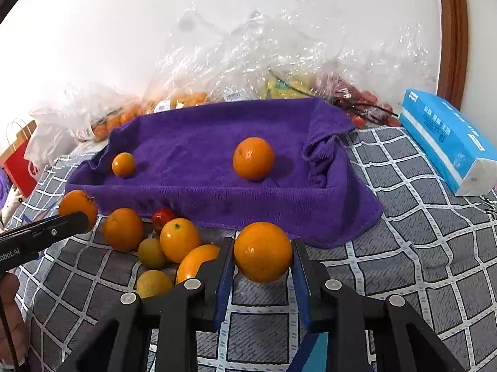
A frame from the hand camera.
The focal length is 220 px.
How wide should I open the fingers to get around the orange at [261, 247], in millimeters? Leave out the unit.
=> 30
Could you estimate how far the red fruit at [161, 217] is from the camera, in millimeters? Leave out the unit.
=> 167
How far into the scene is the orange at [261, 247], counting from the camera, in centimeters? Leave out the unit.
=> 9.9
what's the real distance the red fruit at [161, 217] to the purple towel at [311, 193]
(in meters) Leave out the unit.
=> 0.124
